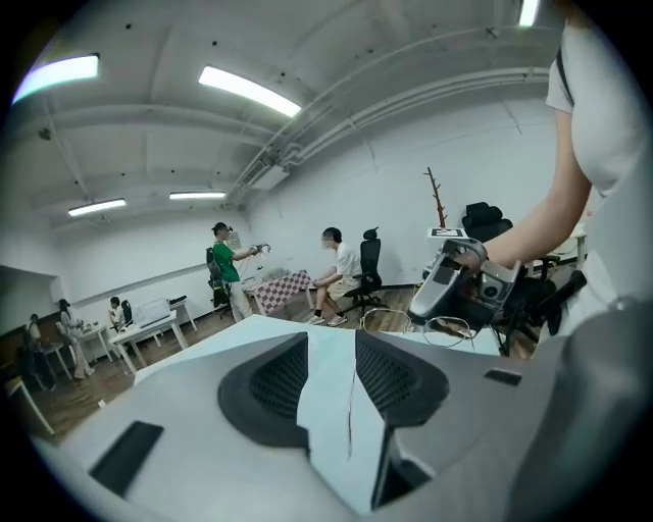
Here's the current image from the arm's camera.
Pixel x=207, y=219 lies at roughly 3.49 m from the camera.
From where the picture was taken, pixel x=289, y=365 is about 0.07 m away.
Between pixel x=442, y=167 and pixel x=202, y=161, the one closer to the camera is pixel x=442, y=167.
